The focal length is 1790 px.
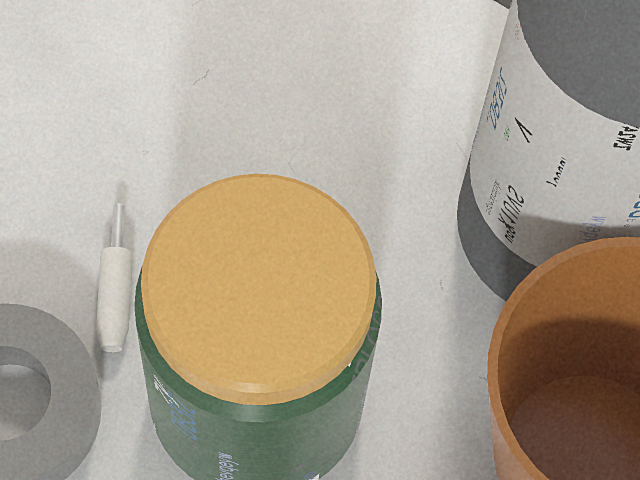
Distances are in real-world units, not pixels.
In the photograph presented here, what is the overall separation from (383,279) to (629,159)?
144 mm

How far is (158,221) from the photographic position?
2.048 feet

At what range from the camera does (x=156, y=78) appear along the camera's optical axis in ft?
2.118

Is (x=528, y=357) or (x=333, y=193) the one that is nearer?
(x=528, y=357)

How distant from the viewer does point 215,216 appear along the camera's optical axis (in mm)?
504

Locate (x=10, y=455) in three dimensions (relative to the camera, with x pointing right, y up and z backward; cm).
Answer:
(-9.9, -6.9, -57.1)

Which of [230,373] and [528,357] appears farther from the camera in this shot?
[528,357]

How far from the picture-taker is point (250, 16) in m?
0.657

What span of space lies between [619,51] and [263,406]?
0.462ft

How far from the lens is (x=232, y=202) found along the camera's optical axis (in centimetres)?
50.6

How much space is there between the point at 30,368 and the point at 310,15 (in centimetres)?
16.7

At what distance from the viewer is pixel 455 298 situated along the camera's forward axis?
61.8 centimetres

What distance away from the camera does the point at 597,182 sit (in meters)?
0.513

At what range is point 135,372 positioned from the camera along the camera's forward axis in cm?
60.3

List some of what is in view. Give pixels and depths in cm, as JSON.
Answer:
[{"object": "plug", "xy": [114, 288], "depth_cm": 60.2}]

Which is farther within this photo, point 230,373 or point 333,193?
point 333,193

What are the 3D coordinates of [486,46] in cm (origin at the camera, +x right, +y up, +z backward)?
(6.1, 7.1, -65.6)

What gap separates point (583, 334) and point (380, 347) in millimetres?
72
